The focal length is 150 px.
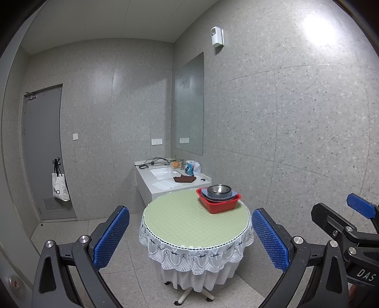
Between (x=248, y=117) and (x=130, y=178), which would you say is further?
(x=130, y=178)

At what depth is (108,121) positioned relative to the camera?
180.8 cm

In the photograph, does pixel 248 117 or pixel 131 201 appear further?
pixel 131 201

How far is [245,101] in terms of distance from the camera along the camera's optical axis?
3.044 ft

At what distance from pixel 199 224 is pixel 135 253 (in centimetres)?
124.2

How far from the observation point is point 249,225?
0.63 metres

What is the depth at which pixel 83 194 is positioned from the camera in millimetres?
1813

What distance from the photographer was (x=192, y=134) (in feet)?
5.49

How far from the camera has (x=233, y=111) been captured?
1052mm

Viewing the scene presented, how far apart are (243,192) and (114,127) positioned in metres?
1.87

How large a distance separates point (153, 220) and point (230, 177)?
746mm

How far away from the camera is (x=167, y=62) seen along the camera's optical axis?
1.97 meters

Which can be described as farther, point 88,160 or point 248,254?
point 88,160

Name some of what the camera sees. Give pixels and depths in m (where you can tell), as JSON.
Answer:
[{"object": "grey door", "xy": [41, 152]}, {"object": "steel bowl", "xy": [219, 189], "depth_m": 0.832}, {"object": "blue dish", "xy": [231, 196], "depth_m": 0.751}, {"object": "sink", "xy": [163, 173], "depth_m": 1.756}, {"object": "round table", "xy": [180, 223], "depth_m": 0.678}, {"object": "red basin", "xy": [220, 205], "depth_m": 0.730}]

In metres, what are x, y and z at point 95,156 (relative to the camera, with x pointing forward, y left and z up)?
(1.819, 1.368, 0.116)

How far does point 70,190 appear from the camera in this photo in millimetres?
1689

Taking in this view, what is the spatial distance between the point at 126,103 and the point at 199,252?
208.4cm

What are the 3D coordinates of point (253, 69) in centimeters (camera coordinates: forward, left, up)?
(78.7, -45.3, 66.8)
